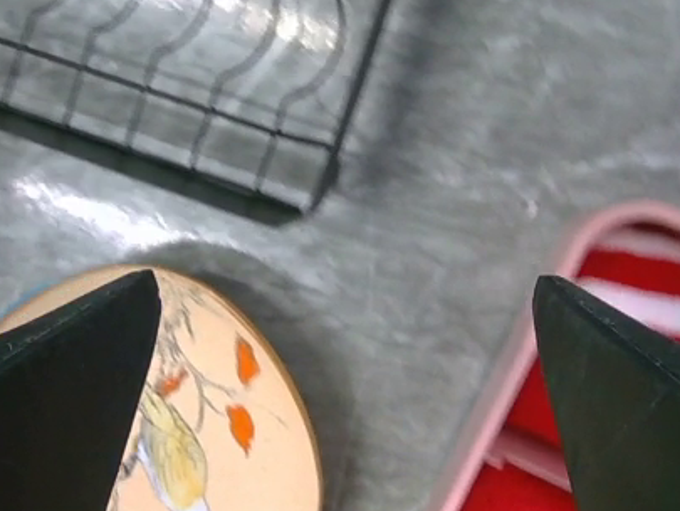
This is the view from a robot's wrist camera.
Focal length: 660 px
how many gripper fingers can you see Two gripper fingers are visible.
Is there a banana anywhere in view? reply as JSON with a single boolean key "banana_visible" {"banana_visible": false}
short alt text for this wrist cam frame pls Gripper above a grey surface with household items
Compared with the peach plate located at <202, 481>, is the pink tray located at <494, 402> farther from the camera? no
